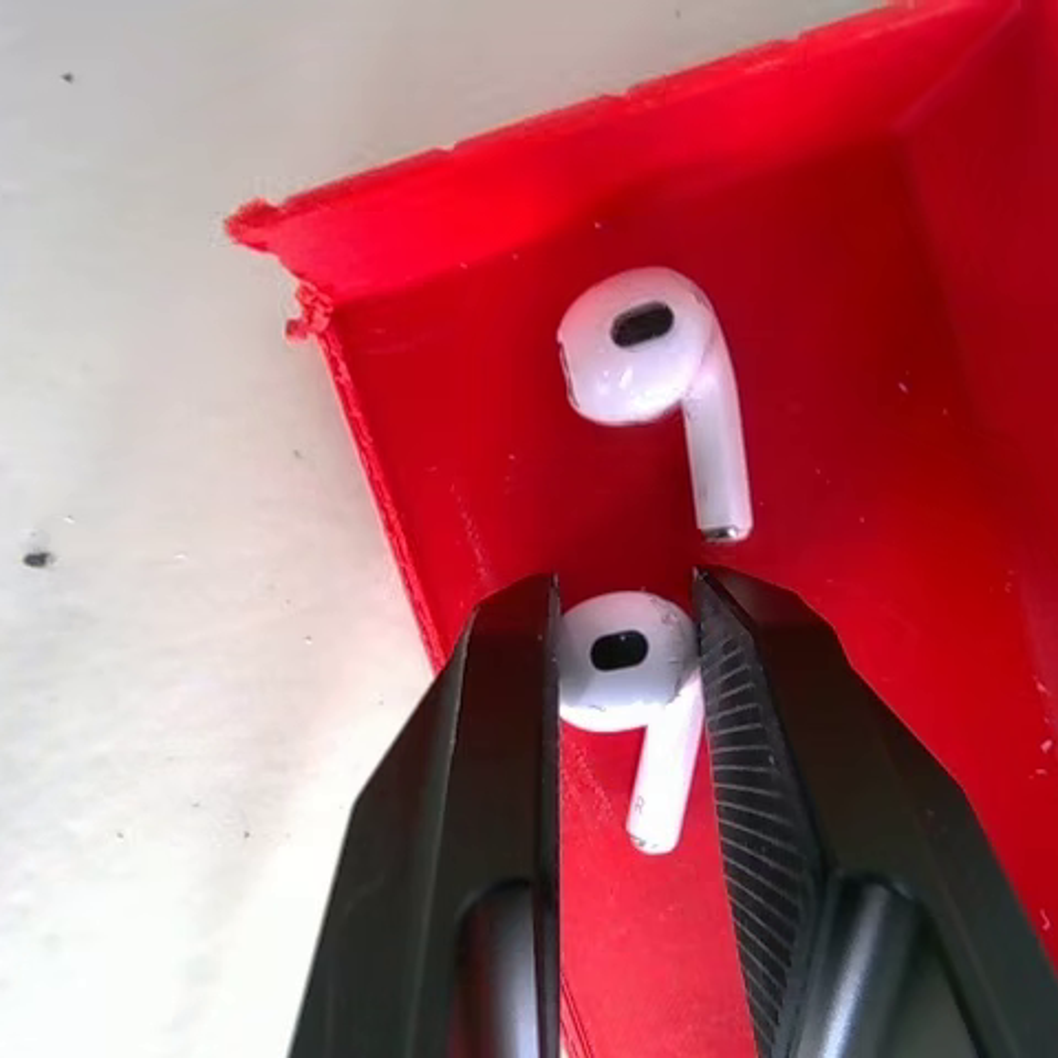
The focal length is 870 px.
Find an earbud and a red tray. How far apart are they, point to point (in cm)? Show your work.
Earbud: at (642, 336), depth ≈ 9.7 cm
Red tray: at (882, 186), depth ≈ 10.6 cm
Offset in the image plane ≈ 3.7 cm
Depth offset = 10.6 − 9.7 = 0.9 cm
Distance = √(offset in the image plane² + depth offset²) = √(3.7² + 0.9²) = 3.8 cm
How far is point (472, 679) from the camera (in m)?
0.072
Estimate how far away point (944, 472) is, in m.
0.110
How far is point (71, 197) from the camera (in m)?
0.105
